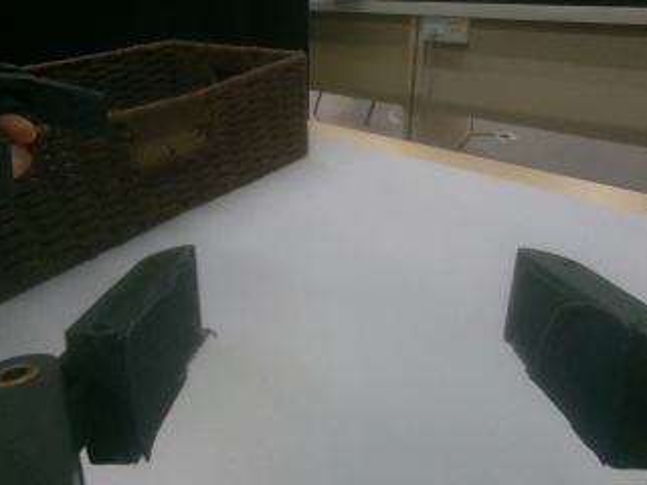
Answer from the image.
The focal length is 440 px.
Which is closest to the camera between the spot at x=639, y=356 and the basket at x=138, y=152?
The spot at x=639, y=356, it seems.
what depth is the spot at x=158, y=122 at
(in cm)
The depth is 38.4 centimetres.
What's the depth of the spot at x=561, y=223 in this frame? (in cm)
Roughly 41.1 centimetres.
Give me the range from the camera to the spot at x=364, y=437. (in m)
Roughly 0.233 metres.
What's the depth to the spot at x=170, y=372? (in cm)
It's about 8.0 centimetres away.
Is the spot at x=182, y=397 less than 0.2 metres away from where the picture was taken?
no
